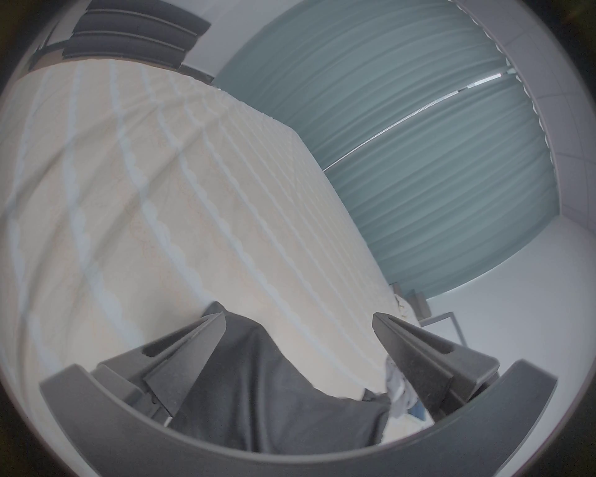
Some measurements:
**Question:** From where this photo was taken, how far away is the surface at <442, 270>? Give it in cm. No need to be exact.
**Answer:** 123 cm.

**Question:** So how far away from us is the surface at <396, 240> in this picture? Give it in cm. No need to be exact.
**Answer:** 130 cm.

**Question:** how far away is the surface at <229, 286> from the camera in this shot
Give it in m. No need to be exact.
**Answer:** 0.17 m.

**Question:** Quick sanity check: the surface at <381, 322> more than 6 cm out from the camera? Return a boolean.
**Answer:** True

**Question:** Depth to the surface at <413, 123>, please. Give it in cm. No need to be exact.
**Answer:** 90 cm.

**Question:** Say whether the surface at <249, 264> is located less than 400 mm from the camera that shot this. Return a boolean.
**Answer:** True

